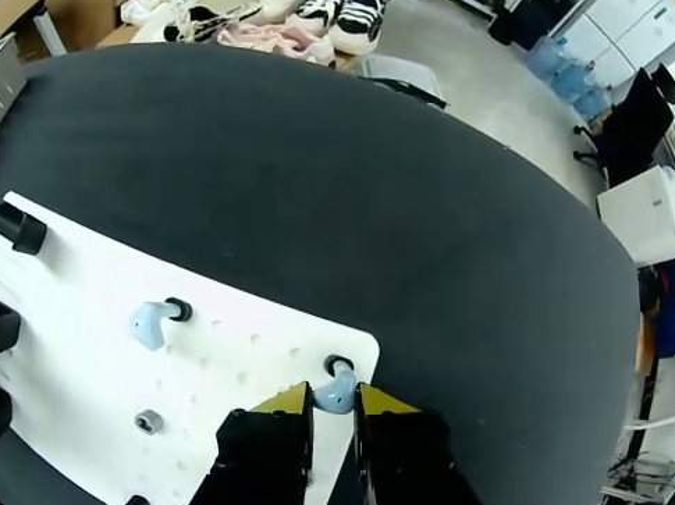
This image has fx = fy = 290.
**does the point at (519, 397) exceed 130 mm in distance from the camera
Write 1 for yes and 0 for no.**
1

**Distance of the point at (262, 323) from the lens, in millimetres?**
It's about 133 mm away.

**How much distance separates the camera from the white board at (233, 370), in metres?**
The white board at (233, 370) sits about 0.124 m away.

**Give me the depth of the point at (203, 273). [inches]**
5.5 in from the camera.

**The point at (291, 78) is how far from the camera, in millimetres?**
Maybe 186 mm.

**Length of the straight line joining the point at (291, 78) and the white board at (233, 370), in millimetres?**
Around 194 mm.

